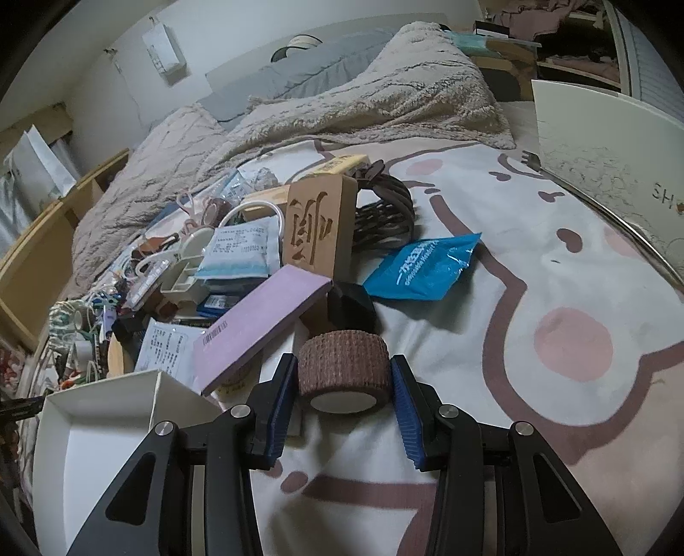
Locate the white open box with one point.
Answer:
(103, 424)

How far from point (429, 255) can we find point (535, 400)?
100 millimetres

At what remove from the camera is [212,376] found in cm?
12.4

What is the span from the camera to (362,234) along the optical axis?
184 millimetres

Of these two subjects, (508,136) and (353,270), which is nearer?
(353,270)

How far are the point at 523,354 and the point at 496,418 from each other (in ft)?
0.115

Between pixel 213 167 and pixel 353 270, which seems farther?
pixel 213 167

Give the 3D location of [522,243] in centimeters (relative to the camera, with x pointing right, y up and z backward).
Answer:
(12.1, 3.4, -14.8)

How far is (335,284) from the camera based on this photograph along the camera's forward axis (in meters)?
0.146

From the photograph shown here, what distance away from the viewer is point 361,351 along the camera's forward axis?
0.104m

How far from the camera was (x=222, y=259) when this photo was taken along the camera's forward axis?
19.4cm

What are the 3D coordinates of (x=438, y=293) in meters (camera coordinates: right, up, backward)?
(0.047, 0.000, -0.126)

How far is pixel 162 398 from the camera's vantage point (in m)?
0.095

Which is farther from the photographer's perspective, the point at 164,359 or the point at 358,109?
the point at 358,109

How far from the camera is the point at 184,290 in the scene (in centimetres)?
22.7

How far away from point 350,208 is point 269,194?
149 millimetres

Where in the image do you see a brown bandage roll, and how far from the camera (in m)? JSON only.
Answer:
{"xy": [344, 371], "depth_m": 0.098}

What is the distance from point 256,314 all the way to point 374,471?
11.1 cm

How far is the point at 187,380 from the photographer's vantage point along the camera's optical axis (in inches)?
6.25
